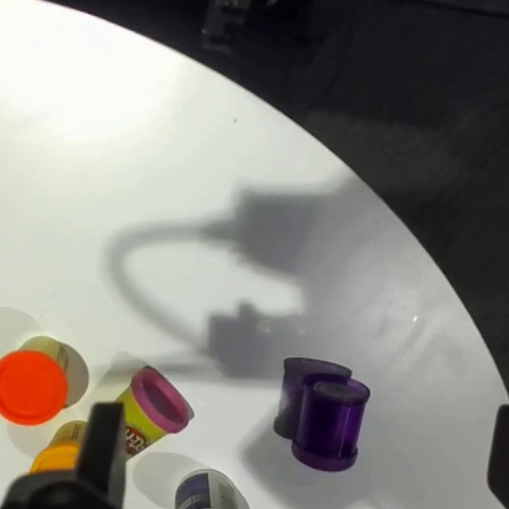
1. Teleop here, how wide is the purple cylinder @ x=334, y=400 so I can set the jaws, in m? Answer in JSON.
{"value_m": 0.041}
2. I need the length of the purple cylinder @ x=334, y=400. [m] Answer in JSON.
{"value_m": 0.061}
